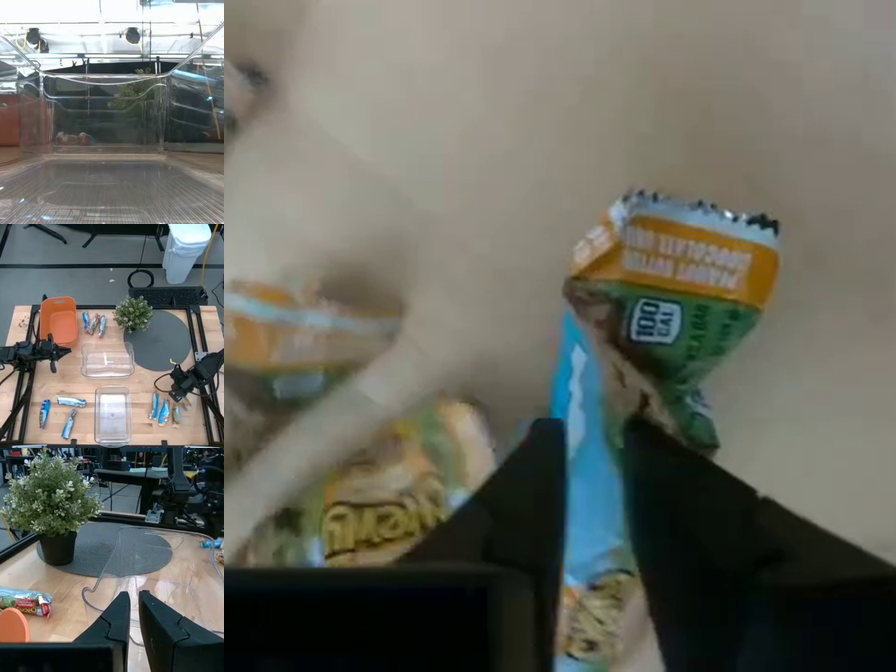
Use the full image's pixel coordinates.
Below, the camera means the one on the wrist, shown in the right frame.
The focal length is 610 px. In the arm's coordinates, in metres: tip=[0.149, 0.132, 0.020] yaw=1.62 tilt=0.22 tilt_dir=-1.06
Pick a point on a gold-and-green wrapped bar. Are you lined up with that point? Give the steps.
Gold-and-green wrapped bar: at (678, 289)
Where the gripper would land: (595, 442)
Error right in the picture ~ 0.011 m
Error up in the picture ~ 0.029 m
Picture right, in the arm's axes = (cos(yaw), sin(yaw)) = (cos(1.62), sin(1.62)) = (-0.049, 0.999)
Picture up, in the arm's axes = (-sin(yaw), cos(yaw)) = (-0.999, -0.049)
Move = error right * picture right + error up * picture up = 0.011 * (-0.049, 0.999) + 0.029 * (-0.999, -0.049) = (-0.030, 0.010) m
New position = tip + move = (0.149, 0.132) + (-0.030, 0.010) = (0.119, 0.142) m
Length of the move = sqrt((-0.030)**2 + 0.010**2) = 0.032 m
Lined up (within 0.02 m)? 0.032 >= 0.02, so no
